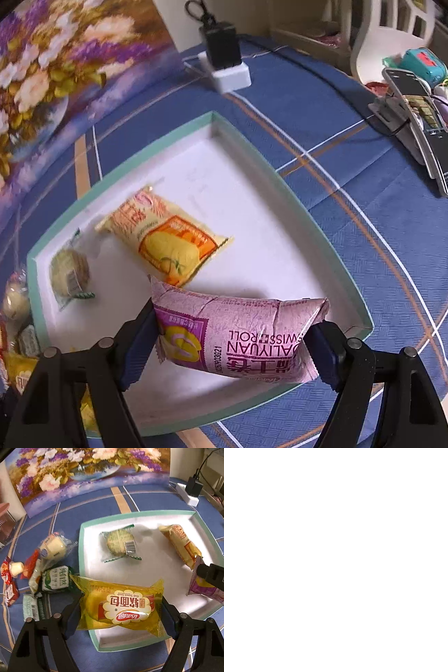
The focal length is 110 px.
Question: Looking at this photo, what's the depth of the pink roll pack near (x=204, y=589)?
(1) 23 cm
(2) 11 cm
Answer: 2

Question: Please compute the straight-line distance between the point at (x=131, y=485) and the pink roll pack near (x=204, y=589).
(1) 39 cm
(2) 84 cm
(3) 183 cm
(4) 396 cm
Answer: 1

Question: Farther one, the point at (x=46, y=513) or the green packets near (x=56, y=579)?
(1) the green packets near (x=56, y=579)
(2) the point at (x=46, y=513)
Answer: 2

